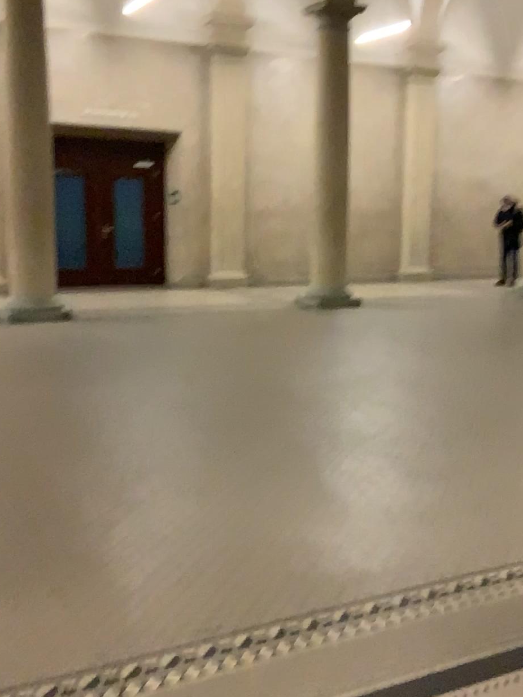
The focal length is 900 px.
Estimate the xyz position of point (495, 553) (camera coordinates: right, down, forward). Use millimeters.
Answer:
(941, 826, 3598)

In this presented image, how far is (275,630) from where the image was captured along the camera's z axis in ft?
9.78

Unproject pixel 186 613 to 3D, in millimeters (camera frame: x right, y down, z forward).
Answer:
(-253, 900, 3114)

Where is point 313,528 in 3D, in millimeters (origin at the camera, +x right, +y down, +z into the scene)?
(225, 773, 3889)

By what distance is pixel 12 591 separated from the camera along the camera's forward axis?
3.28 m

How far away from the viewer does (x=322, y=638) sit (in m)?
2.92

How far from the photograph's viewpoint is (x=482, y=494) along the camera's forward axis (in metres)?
4.27

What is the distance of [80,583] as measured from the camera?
335 cm

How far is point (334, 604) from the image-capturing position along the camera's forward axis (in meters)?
3.17

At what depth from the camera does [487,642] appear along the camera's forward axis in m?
2.88

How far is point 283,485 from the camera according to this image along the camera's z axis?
443 centimetres

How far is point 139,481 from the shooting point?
14.7 ft
